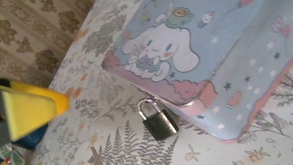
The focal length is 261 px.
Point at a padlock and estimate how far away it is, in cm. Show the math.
Position in the image: (160, 122)
Opposite edges: (144, 126), (166, 111)
Size in the image = sqrt((166 - 144)^2 + (126 - 111)^2) = 27 px
Physical size: about 3.0 cm
Distance from the camera = focal length * physical size / size in the image = 261 * 3.0 / 27 = 29.0 cm
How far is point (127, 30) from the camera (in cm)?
32.0
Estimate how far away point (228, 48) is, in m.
0.184
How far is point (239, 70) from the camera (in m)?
0.195
